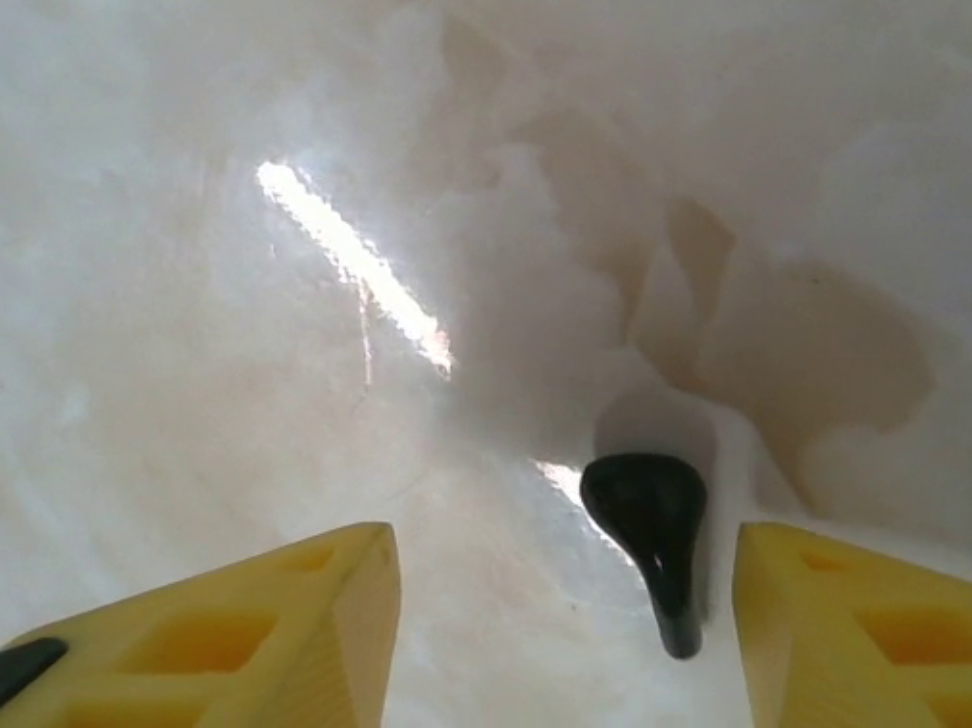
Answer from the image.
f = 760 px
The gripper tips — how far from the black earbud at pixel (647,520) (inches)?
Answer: 0.5
